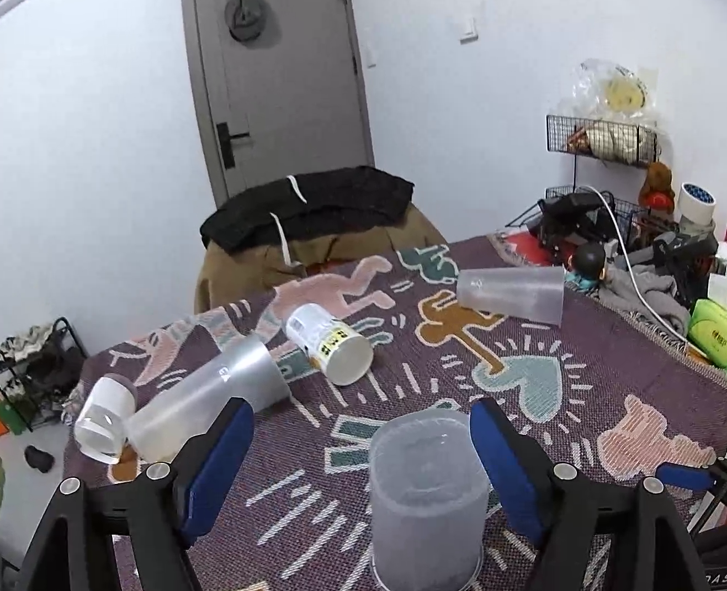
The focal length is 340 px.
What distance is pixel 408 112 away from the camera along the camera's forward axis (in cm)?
138.6

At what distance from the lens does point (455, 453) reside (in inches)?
5.11

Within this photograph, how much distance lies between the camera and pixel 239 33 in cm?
117.8

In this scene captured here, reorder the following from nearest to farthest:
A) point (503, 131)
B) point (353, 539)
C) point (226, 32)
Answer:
point (353, 539)
point (503, 131)
point (226, 32)

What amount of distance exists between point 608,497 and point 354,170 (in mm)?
799

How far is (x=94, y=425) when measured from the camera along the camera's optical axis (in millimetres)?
266

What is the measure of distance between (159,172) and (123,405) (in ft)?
4.735

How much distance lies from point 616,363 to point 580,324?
91mm

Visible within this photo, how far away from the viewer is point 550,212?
22.93 inches

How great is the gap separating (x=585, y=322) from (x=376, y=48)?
1610mm

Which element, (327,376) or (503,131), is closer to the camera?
(327,376)

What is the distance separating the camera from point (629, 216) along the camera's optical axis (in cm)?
56.9

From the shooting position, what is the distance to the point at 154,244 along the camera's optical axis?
1471 mm

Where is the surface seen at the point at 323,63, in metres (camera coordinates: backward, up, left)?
(-1.474, 1.221, 0.206)

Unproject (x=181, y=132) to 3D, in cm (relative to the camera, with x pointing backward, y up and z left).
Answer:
(-132.4, 78.8, 86.4)

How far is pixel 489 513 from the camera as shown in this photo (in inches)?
8.80

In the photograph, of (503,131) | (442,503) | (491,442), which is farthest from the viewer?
(503,131)

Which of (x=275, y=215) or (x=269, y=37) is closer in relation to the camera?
(x=275, y=215)

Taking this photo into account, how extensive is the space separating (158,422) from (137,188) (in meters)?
1.506

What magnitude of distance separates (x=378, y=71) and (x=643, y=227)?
1.421 m

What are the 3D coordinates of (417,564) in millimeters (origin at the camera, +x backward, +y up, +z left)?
(-132, -137, -28)

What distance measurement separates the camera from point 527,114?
0.849m
